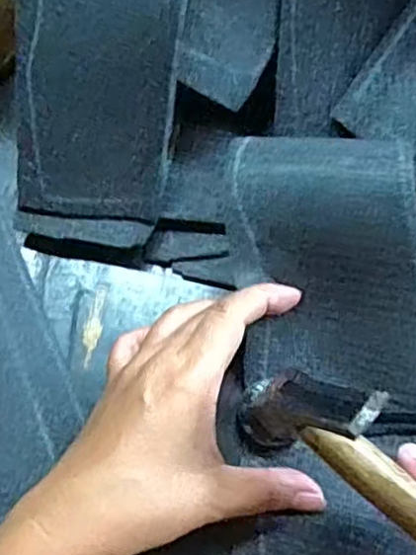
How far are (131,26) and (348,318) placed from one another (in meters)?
0.187

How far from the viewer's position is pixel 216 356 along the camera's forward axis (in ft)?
1.020

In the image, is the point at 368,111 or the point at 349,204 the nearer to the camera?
the point at 349,204

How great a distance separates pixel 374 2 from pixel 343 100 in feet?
0.166

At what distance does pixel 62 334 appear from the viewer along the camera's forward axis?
15.33 inches

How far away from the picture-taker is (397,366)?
1.102ft

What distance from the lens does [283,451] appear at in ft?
1.116

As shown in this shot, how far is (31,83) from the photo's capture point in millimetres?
372

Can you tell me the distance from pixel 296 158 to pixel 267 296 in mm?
71

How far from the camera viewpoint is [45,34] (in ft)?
1.182

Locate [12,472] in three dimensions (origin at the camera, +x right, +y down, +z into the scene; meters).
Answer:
(-0.104, 0.104, 0.349)

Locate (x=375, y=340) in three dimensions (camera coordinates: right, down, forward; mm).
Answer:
(83, 31, 341)

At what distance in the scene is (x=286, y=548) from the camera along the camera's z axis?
31.9 cm

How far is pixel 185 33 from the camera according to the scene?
35.3cm

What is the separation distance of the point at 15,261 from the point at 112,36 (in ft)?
0.463

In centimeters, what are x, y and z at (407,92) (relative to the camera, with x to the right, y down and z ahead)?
(10.5, -9.8, 37.0)

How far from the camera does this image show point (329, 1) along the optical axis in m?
0.364

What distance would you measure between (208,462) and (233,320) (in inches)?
2.62

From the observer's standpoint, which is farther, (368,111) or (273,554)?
(368,111)

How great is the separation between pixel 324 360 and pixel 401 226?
79 millimetres
